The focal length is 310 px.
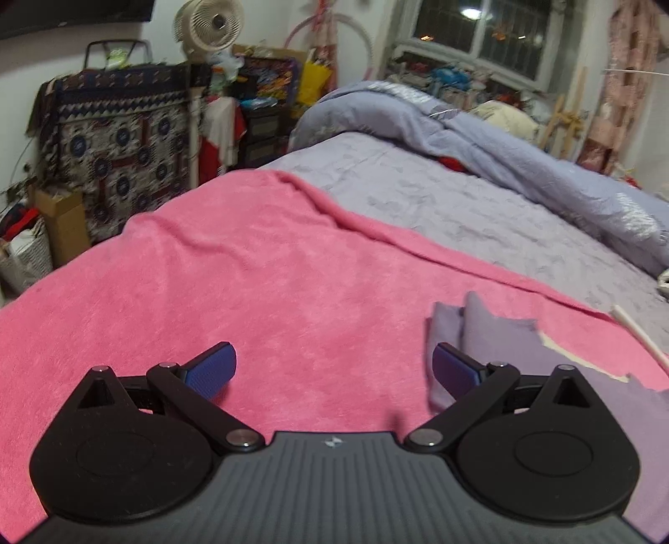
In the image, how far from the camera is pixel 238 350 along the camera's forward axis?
178mm

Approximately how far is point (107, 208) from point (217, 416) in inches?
48.21

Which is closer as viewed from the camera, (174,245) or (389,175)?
(174,245)

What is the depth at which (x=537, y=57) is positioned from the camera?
194.7 cm

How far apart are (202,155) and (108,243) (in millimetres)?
1295

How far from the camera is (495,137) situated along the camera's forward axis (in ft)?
2.458

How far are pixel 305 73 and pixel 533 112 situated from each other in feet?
5.500

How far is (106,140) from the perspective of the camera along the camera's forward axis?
2.624 feet

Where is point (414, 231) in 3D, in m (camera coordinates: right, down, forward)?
(0.100, -0.054, 0.392)

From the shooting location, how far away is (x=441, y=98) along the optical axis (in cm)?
230.3

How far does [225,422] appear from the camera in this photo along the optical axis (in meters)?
0.067

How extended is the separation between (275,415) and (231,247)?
0.145 metres

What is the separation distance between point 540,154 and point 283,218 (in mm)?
837

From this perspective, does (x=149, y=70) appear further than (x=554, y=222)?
Yes

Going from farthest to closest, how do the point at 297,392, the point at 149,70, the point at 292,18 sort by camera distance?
the point at 292,18 → the point at 149,70 → the point at 297,392

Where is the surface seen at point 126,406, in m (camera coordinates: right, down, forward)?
(-0.055, 0.035, 0.063)

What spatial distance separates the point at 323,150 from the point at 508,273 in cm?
42.2

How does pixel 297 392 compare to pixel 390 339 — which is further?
pixel 390 339

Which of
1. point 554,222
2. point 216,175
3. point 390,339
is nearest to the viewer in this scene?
point 390,339

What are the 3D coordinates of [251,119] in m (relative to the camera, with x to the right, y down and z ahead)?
(-0.438, -0.793, 1.442)

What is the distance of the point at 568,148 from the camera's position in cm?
163.0

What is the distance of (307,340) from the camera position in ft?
0.664

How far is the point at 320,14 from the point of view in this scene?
1.681m
